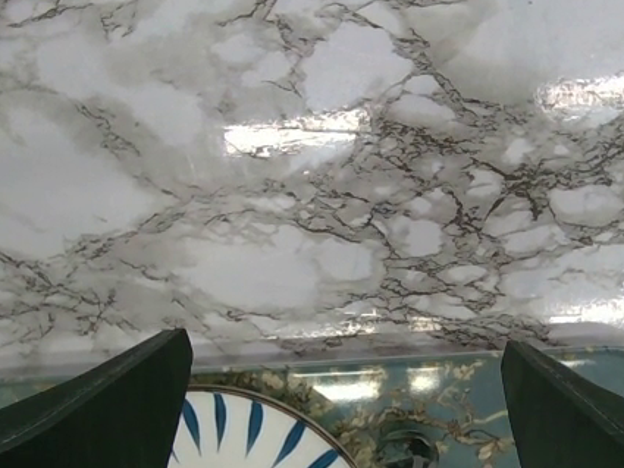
The z-distance from the camera to the spot at <426, 46> is 301 millimeters.
The image puts the spot at <366, 248> at a depth of 324 millimeters.
Taking depth into account, the spot at <338, 405> and the spot at <366, 248> are 96 millimeters apart.
